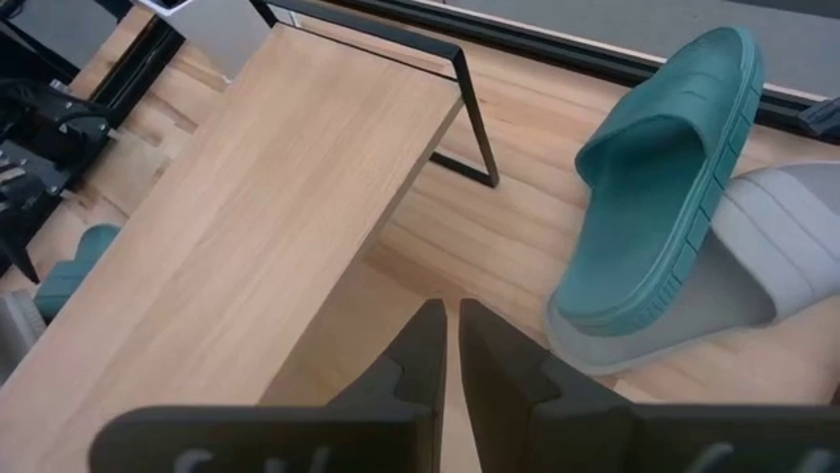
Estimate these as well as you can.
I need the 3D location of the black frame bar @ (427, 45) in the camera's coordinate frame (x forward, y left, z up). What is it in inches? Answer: 10.1, -0.2, 4.6
